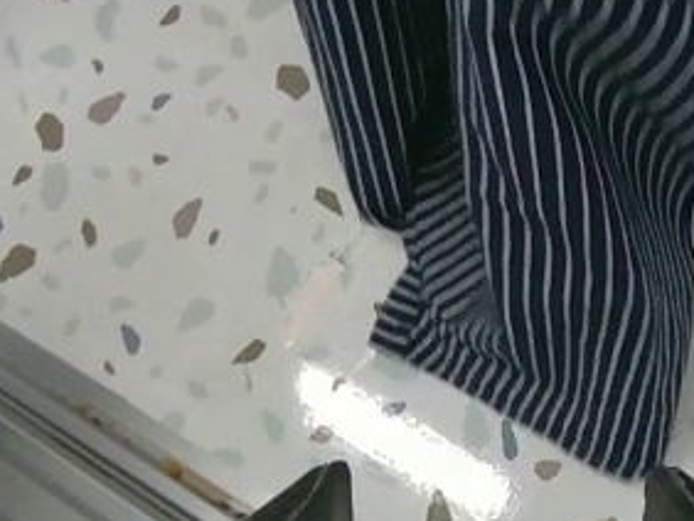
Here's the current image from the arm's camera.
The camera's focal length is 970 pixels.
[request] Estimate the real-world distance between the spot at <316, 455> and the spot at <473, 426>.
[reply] The direct distance between the spot at <316, 455> and the spot at <473, 426> works out to 7.4 centimetres.
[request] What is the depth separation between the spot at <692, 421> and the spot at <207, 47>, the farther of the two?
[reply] From the camera, the spot at <207, 47> is more distant than the spot at <692, 421> by 12.9 centimetres.
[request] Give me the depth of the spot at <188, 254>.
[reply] Relative to the camera, the spot at <188, 254> sits at a depth of 46.7 centimetres.
